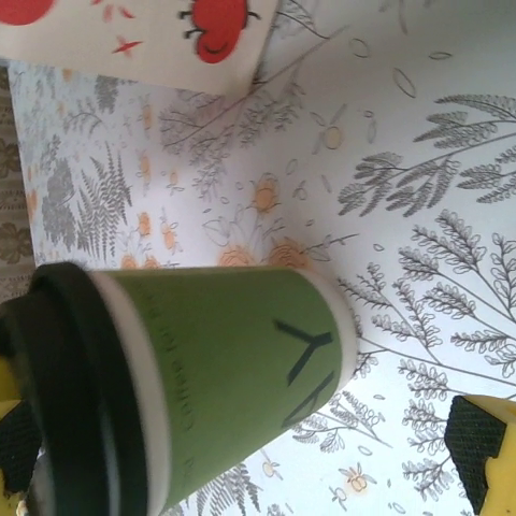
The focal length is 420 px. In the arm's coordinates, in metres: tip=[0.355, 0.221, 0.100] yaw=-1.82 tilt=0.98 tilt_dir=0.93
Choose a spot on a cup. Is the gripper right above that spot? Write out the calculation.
Cup: at (214, 367)
Going straight down, the gripper lands at: (444, 339)
Offset right in the image ≈ -0.024 m
Offset up in the image ≈ 0.002 m
Image right, in the arm's axes = (cos(yaw), sin(yaw)) = (cos(-1.82), sin(-1.82)) = (-0.247, -0.969)
Image up, in the arm's axes = (-sin(yaw), cos(yaw)) = (0.969, -0.247)
Move = offset right * image right + offset up * image up = -0.024 * (-0.247, -0.969) + 0.002 * (0.969, -0.247) = (0.008, 0.023) m
New position = tip + move = (0.355, 0.221) + (0.008, 0.023) = (0.363, 0.244) m
Distance to move = sqrt(0.008^2 + 0.023^2) = 0.024 m
Lined up (within 0.02 m)? 0.024 >= 0.02, so no
